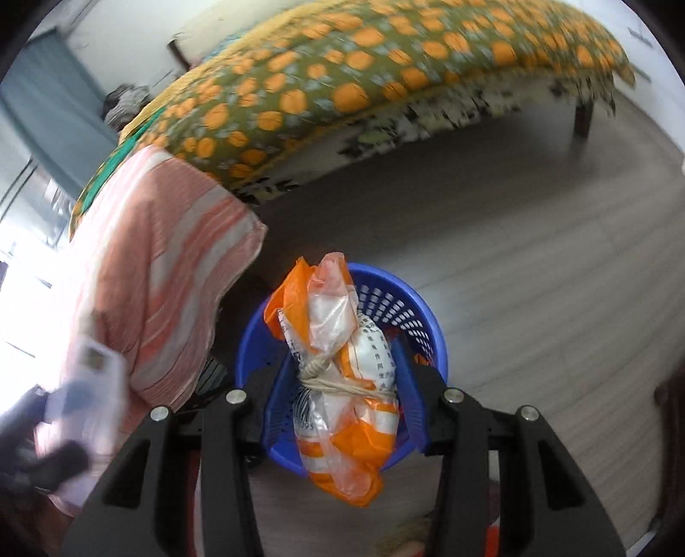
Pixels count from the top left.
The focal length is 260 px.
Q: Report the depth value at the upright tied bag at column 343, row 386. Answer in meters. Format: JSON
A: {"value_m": 0.094}
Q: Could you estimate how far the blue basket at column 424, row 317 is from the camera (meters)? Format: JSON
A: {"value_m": 0.260}
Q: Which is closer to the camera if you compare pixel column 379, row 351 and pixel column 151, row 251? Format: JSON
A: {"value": "pixel column 379, row 351"}
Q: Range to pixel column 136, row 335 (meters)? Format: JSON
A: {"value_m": 0.199}
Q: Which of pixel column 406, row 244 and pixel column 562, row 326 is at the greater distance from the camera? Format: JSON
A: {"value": "pixel column 406, row 244"}
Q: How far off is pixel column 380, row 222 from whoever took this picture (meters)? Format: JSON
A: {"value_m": 0.647}
